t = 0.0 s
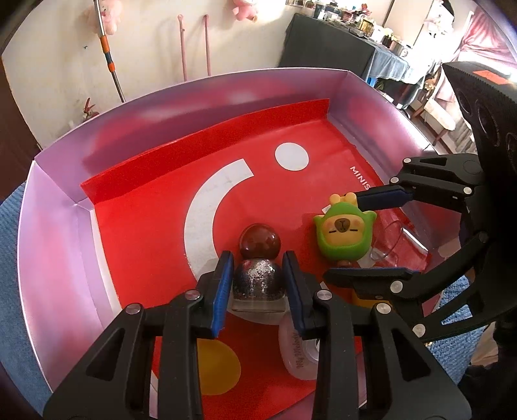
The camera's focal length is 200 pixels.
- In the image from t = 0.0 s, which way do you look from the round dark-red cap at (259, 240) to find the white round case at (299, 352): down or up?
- Down
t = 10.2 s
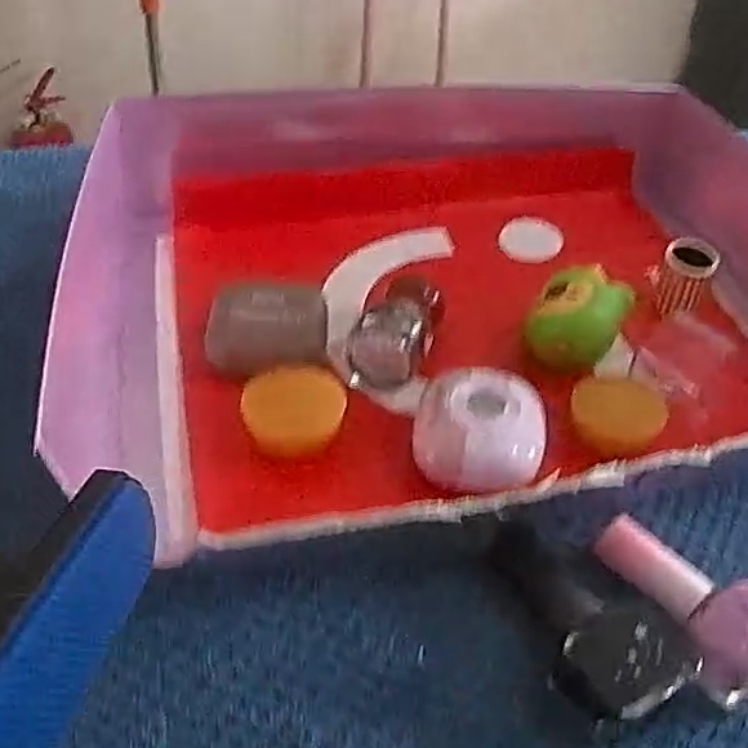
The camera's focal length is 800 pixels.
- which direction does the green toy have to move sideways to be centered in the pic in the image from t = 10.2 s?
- Left
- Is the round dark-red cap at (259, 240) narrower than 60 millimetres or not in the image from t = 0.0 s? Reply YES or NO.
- YES
